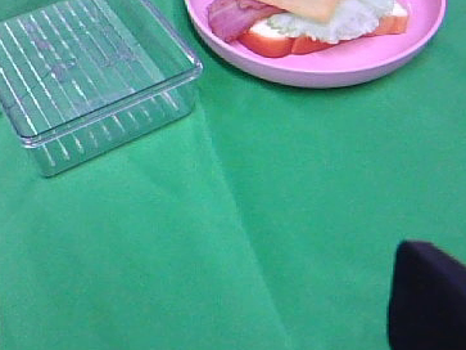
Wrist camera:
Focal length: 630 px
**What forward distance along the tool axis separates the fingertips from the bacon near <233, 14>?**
The bacon near <233, 14>: 404 millimetres.

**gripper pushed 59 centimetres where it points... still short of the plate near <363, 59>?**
no

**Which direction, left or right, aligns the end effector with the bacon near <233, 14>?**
For the bacon near <233, 14>, it's right.

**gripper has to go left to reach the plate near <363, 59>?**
no

